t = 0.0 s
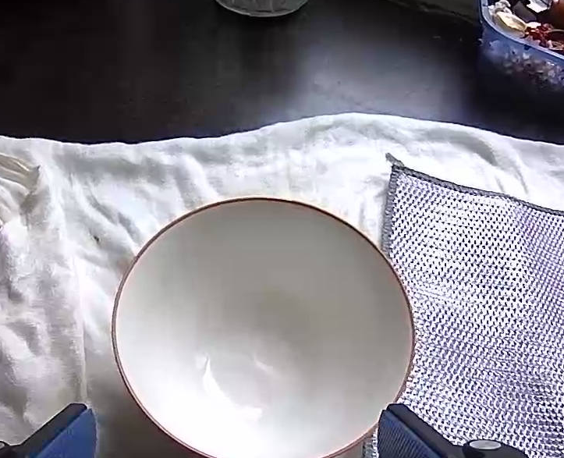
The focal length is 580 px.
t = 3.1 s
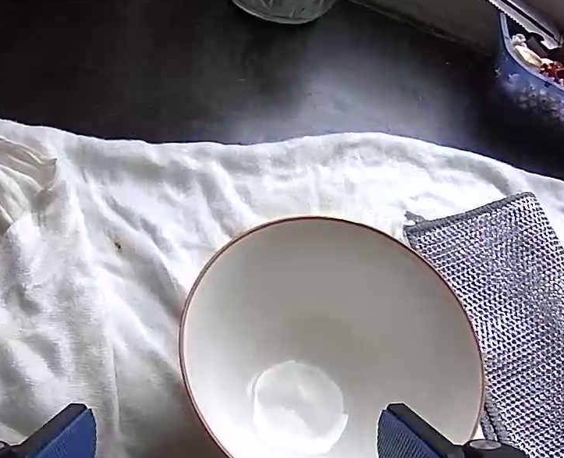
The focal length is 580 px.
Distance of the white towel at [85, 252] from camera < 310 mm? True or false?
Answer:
true
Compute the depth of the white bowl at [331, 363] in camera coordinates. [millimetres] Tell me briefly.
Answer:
Maybe 239 mm.
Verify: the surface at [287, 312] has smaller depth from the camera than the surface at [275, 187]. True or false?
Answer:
true
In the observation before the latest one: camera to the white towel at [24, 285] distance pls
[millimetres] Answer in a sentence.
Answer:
I'd estimate 259 mm.
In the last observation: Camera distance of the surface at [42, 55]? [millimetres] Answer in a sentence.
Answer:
Its depth is about 328 mm.
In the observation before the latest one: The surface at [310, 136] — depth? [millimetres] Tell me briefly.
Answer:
About 347 mm.
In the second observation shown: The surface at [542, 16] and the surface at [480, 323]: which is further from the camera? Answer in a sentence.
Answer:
The surface at [542, 16] is further.
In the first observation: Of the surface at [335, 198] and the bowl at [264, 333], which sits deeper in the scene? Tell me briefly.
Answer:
Farther: the surface at [335, 198]
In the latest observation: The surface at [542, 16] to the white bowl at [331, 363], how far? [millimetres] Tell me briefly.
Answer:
Roughly 351 mm in a straight line.
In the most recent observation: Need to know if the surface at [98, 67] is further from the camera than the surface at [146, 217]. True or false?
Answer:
true
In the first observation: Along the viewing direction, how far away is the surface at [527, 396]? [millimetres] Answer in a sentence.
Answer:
It's roughly 266 mm from the lens.
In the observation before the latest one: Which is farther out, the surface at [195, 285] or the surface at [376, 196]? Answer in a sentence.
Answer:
The surface at [376, 196] sits farther back.
